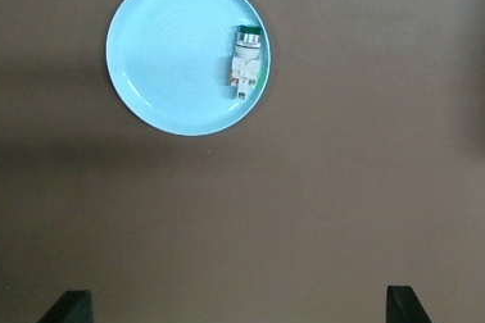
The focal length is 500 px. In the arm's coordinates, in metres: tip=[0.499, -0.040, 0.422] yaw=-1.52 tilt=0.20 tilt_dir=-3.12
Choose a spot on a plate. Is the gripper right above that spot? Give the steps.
Plate: pixel (166, 54)
Going straight down, the gripper lands at: (265, 61)
Gap right in the image ≈ -0.115 m
Gap up in the image ≈ 0.009 m
Image right, in the arm's axes = (cos(yaw), sin(yaw)) = (cos(-1.52), sin(-1.52)) = (0.051, -0.999)
Image up, in the arm's axes = (-sin(yaw), cos(yaw)) = (0.999, 0.051)
Move = gap right × image right + gap up × image up = -0.115 × (0.051, -0.999) + 0.009 × (0.999, 0.051) = (0.003, 0.115) m
Goal = tip + move = (0.499, -0.040) + (0.003, 0.115) = (0.502, 0.075) m
Distance to move = √(0.003² + 0.115²) = 0.115 m
Lined up (within 0.02 m)? 0.115 ≥ 0.02, so no
